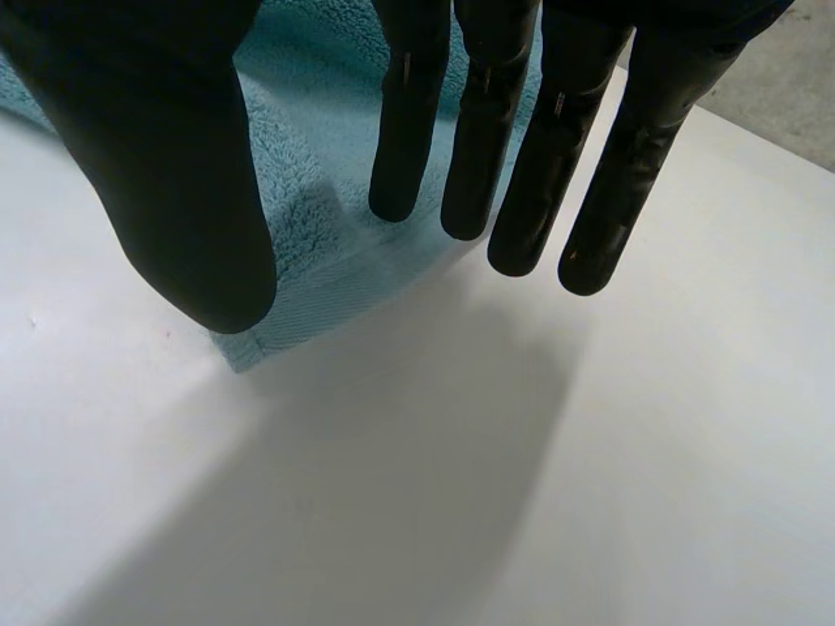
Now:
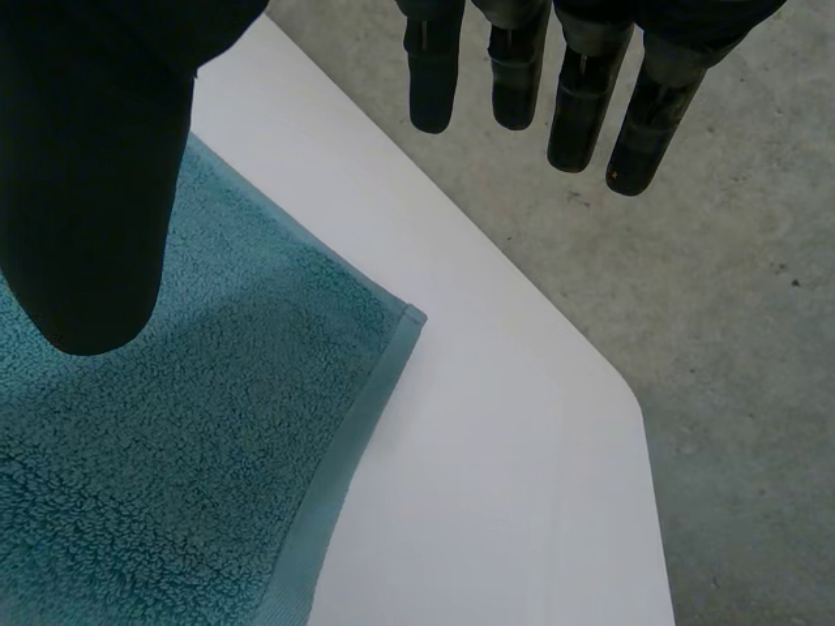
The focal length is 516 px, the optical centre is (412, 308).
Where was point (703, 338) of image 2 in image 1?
out of view
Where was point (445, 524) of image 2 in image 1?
[749, 307]
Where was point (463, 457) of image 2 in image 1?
[744, 260]
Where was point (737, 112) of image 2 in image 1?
out of view
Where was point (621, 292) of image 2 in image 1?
out of view
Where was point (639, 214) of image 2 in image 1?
out of view
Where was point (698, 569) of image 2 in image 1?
out of view
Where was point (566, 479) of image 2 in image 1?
out of view
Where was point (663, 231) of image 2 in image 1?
out of view
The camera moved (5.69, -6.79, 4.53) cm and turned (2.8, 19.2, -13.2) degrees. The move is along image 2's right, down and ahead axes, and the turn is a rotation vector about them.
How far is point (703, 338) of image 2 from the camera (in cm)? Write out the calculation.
Match in image 1: out of view, so can't triangulate
Depth by eye ~ 60.0 cm
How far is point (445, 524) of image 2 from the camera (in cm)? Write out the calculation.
Match in image 1: (749, 307)
Lens distortion: small
With the camera's turn undone = (749, 307) rotated by (-2.8, -19.2, 13.2) degrees = (532, 379)
Parallax in y = 379 - 524 = -145 px
Pixels from centre = 379 - 308 = 71 px
Depth = (focal length * move down - pixels from centre * move ahead) / parallax = (516 * (-6.79) - 71 * 4.53) / (-145) = (-3503.64 - 321.63) / (-145) = -3825.27 / (-145) = 26.4 cm
